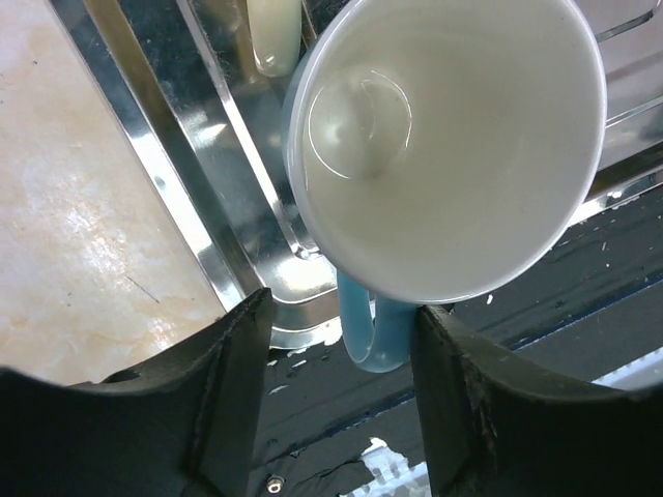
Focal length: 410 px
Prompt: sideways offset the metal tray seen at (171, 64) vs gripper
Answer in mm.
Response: 71mm left

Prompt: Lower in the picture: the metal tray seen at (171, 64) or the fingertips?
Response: the fingertips

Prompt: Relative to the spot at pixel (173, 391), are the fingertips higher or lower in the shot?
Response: higher

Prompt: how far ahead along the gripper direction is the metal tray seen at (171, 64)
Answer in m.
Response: 0.084m

